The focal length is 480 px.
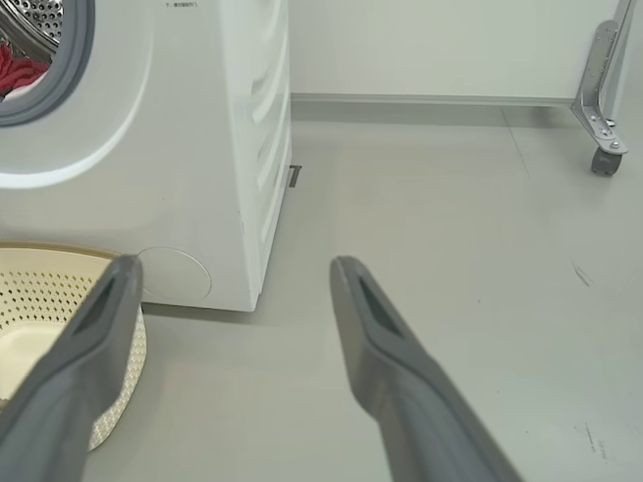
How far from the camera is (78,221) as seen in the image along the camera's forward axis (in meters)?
0.566

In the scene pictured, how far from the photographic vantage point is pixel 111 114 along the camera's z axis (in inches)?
19.24

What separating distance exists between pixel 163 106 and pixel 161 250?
19.6 cm

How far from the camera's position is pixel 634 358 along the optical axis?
0.682 m

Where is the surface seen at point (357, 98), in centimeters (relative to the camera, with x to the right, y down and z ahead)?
(7.4, -30.9, 111.3)

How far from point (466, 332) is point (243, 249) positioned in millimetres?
326

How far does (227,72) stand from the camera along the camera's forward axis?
45.0 centimetres

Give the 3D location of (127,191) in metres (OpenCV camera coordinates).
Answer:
(-0.222, -0.058, 0.534)

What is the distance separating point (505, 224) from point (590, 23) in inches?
16.60

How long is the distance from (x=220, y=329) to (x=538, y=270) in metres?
0.486

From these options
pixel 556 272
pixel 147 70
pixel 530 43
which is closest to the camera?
pixel 147 70

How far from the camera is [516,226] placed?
892 mm

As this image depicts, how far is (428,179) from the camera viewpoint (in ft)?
3.285

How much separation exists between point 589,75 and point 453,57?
257mm

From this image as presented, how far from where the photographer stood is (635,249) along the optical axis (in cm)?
85.4

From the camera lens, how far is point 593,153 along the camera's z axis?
42.81 inches

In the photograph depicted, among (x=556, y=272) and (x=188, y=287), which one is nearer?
(x=188, y=287)

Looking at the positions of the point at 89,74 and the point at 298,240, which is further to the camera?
the point at 298,240

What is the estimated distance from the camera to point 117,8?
42.8 cm

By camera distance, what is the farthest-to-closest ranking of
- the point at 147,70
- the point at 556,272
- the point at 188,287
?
the point at 556,272, the point at 188,287, the point at 147,70

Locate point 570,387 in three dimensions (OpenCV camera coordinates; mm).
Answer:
(293, 176, 639)

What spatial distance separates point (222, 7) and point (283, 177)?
493 mm
